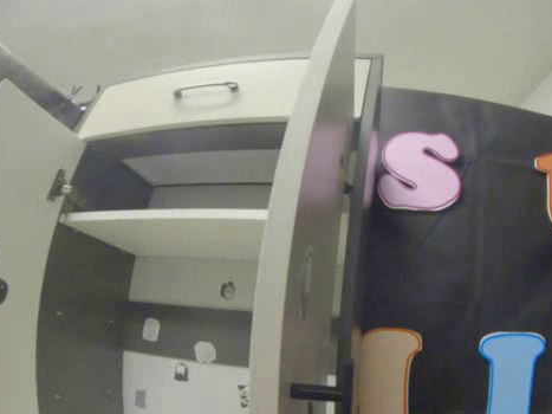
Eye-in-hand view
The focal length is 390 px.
The surface at <170, 131> sits 25.0 inches from the camera.
The distance between the lens and the surface at <395, 70> is 82.9 inches.
Depth-wise, of the surface at <460, 20> and the surface at <119, 143>, the nearer is the surface at <119, 143>.
Measured in 3D, the distance from the surface at <119, 143> to the surface at <161, 123> is 4.7 inches.
The surface at <176, 238> is at a depth of 26.4 inches.
